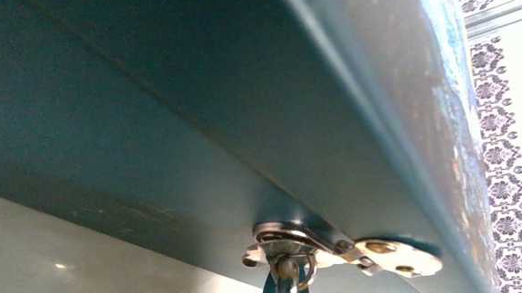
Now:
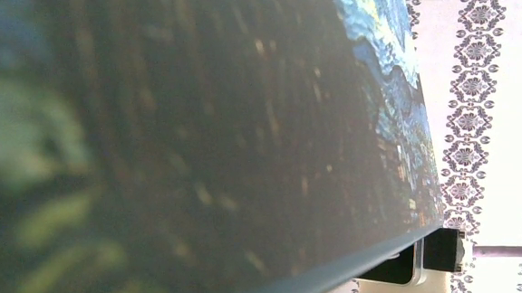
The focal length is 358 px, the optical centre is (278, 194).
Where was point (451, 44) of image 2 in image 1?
out of view
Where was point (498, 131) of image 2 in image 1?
out of view
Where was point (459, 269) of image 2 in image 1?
out of view
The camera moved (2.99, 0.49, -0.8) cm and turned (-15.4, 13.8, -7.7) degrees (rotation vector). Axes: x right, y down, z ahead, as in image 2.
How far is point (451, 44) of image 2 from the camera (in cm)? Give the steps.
Same point in image 1: out of view, so can't triangulate
Depth by eye ~ 60.7 cm
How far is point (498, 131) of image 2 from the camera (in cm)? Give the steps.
Same point in image 1: out of view, so can't triangulate
Depth by eye ~ 58.7 cm
